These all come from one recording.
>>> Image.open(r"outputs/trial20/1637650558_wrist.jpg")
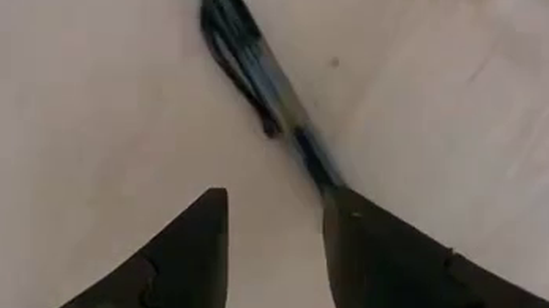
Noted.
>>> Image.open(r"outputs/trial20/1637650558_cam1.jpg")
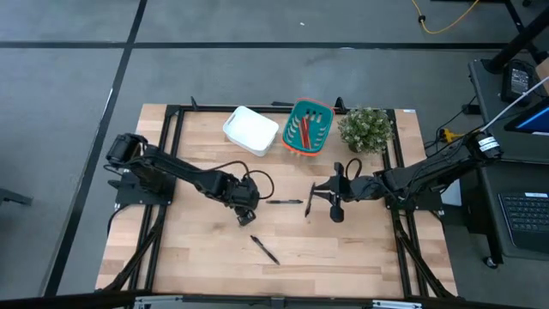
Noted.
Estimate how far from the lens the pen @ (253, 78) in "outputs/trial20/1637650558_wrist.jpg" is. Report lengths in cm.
Approx. 14.3cm
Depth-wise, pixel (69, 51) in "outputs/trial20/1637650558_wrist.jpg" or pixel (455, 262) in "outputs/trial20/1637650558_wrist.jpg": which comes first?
Pixel (455, 262) in "outputs/trial20/1637650558_wrist.jpg"
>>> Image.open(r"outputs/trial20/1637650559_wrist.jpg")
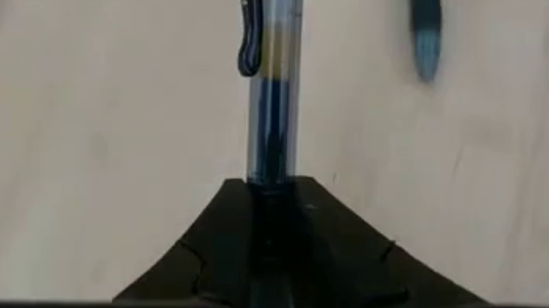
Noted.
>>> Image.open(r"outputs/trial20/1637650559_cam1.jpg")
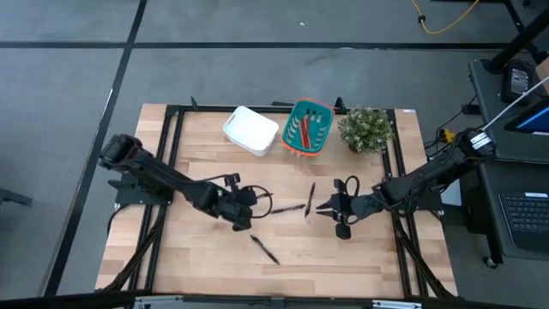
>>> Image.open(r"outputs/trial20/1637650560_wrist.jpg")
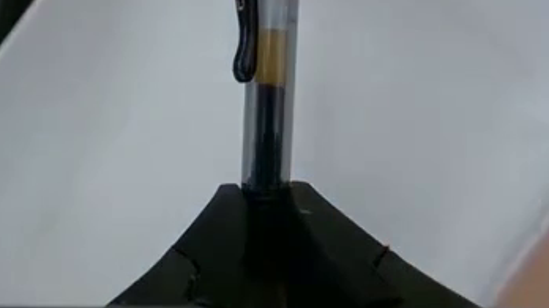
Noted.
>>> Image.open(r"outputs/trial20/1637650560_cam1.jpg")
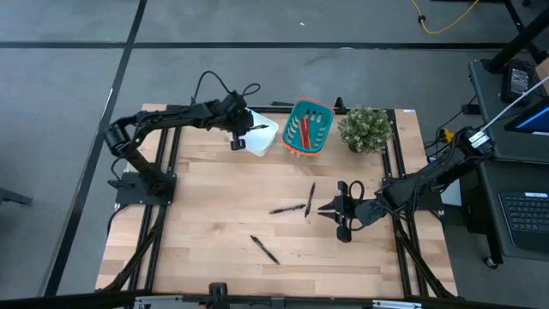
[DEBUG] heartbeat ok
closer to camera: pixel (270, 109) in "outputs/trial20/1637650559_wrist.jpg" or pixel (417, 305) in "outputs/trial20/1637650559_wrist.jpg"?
Pixel (417, 305) in "outputs/trial20/1637650559_wrist.jpg"
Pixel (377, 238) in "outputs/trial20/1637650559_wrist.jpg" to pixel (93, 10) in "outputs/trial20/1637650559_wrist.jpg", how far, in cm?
Approx. 19.0cm
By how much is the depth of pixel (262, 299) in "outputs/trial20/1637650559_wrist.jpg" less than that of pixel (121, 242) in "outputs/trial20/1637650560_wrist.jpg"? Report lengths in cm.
10.8cm
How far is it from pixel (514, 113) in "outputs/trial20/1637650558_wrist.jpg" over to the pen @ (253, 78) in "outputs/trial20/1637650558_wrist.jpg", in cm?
Approx. 7.9cm
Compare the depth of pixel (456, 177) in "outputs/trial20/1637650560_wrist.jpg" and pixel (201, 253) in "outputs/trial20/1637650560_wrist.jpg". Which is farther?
Pixel (456, 177) in "outputs/trial20/1637650560_wrist.jpg"
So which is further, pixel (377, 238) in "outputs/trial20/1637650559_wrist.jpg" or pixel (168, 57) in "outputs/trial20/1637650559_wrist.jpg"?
Pixel (168, 57) in "outputs/trial20/1637650559_wrist.jpg"
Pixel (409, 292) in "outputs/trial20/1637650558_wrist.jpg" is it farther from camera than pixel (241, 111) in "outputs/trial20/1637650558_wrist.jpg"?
No
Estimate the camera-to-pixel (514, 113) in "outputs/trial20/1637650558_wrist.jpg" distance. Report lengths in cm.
Approx. 16.0cm
